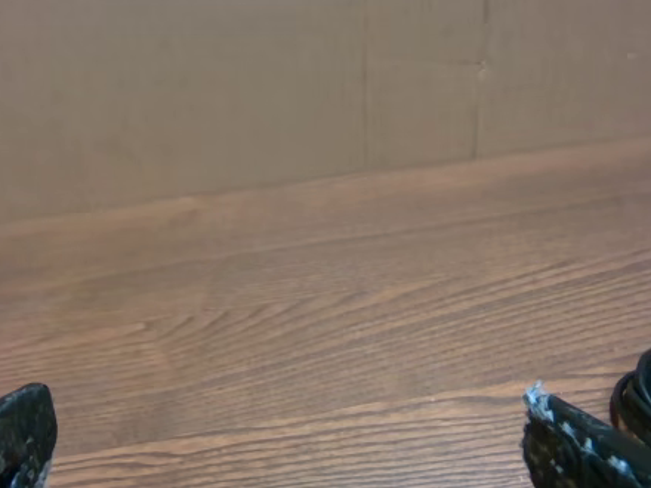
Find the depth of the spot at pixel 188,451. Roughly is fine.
I'd estimate 29 centimetres.
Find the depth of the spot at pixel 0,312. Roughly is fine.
I'd estimate 42 centimetres.
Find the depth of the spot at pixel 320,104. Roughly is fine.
I'd estimate 60 centimetres.
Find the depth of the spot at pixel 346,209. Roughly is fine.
I'd estimate 55 centimetres.
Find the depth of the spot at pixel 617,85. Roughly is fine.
I'd estimate 65 centimetres.
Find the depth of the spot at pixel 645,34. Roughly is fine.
I'd estimate 63 centimetres.
